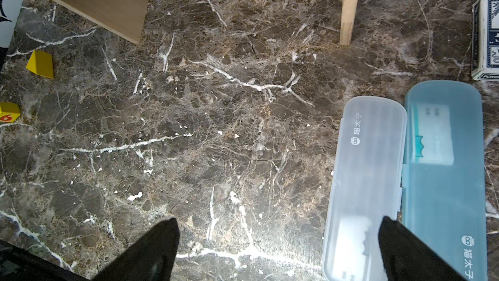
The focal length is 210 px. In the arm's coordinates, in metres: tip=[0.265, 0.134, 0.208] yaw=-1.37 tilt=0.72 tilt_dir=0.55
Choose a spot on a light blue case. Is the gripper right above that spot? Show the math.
Light blue case: at (443, 209)
Where the gripper would land: (319, 180)
Offset right in the picture: about 0.136 m
Offset up in the picture: about -0.023 m
Picture right, in the arm's axes = (cos(yaw), sin(yaw)) = (cos(-1.37), sin(-1.37)) = (0.199, -0.980)
Picture up, in the arm's axes = (-sin(yaw), cos(yaw)) = (0.980, 0.199)
Move = offset right * picture right + offset up * picture up = 0.136 * (0.199, -0.980) + (-0.023) * (0.980, 0.199) = (0.005, -0.138) m
New position = tip + move = (0.265, 0.134) + (0.005, -0.138) = (0.270, -0.004) m
Distance to move = sqrt(0.005^2 + (-0.138)^2) = 0.138 m
Lined up (within 0.02 m)? 0.138 >= 0.02, so no
